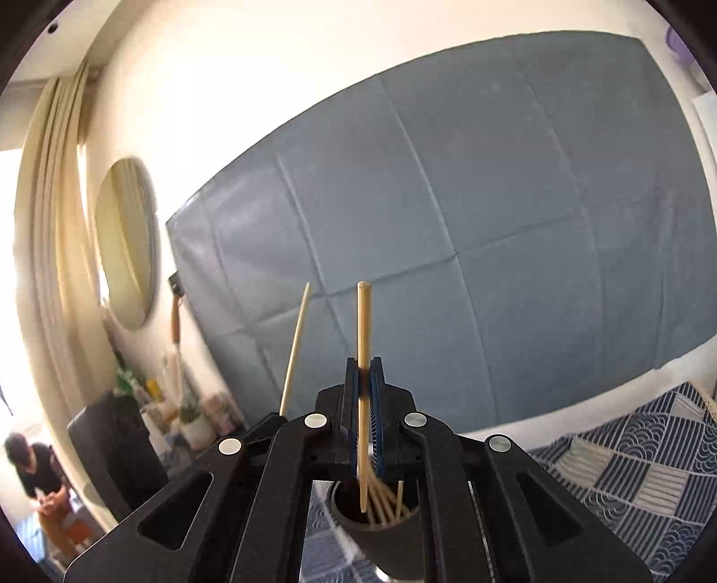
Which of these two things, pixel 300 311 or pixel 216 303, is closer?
pixel 300 311

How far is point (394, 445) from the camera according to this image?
0.239 feet

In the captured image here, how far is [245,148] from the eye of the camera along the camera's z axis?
1.402 ft

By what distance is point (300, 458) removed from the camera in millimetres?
64

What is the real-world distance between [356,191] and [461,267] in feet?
0.607

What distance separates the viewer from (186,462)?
1.478 ft

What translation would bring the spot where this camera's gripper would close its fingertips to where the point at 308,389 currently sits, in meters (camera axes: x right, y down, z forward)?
(-0.098, 0.142, 0.382)

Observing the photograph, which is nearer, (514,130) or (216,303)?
(514,130)

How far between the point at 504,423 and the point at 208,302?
65.1 centimetres

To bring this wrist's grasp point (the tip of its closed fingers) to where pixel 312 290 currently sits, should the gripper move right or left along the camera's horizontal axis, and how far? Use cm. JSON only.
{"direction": "left", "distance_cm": 7.5}

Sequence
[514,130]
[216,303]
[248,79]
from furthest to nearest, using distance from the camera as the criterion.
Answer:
[216,303] → [248,79] → [514,130]

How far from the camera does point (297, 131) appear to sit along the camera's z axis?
1.271 feet

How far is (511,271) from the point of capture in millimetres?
335

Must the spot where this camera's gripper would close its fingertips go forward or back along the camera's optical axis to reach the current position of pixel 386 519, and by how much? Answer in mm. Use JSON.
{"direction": "forward", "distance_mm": 90}

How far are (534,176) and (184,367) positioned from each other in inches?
36.20

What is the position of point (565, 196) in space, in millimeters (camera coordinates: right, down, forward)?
(287, -140, 281)

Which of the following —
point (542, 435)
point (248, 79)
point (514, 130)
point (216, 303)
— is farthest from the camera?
point (216, 303)

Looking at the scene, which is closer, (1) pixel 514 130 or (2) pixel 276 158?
(1) pixel 514 130

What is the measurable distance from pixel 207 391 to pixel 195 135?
0.661m

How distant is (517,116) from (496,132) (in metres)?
0.046

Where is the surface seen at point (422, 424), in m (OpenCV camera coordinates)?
(0.020, 0.039, 0.077)

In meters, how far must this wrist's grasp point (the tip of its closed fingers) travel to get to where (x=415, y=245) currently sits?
0.280

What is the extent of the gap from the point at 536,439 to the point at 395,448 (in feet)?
1.380

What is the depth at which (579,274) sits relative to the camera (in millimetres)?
298

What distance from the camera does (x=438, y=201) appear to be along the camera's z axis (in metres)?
0.348

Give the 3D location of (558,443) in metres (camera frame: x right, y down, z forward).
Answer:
(0.310, 0.224, 0.296)

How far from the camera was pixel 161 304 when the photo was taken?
63.9 cm
